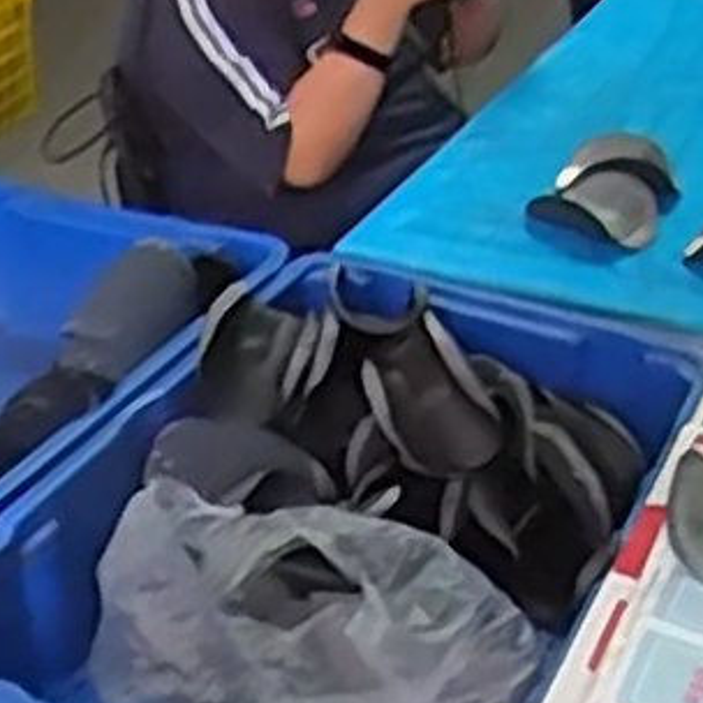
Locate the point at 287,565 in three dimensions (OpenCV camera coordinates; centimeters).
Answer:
(-5.1, 17.2, 120.0)

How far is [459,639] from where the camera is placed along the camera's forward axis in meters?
1.078

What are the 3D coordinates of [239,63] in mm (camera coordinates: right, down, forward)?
(-140, -361, 1880)

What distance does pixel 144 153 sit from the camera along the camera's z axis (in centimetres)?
199.0

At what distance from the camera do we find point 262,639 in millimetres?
1073

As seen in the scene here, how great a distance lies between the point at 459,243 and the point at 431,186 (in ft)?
0.562

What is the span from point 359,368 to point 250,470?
14.7 centimetres

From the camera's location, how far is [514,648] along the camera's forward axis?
1080mm

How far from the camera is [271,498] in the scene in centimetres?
121.9

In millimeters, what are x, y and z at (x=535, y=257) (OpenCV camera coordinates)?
(194, -99, 1550)

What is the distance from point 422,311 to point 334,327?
0.086 meters

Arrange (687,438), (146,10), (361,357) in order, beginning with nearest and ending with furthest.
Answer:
(687,438)
(361,357)
(146,10)

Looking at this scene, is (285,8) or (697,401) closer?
(697,401)

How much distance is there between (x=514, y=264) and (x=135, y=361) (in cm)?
42.2

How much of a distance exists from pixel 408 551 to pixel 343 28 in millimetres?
1019

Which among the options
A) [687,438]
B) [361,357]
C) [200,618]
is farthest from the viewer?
[361,357]

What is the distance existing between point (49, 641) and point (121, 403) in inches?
8.45

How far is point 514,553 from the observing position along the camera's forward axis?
1.243m

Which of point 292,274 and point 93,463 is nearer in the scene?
point 93,463

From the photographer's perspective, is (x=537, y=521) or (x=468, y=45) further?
(x=468, y=45)

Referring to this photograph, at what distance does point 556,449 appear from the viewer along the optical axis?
1307 millimetres

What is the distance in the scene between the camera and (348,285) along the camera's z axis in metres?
1.499

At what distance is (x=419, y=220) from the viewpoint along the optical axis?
5.402ft
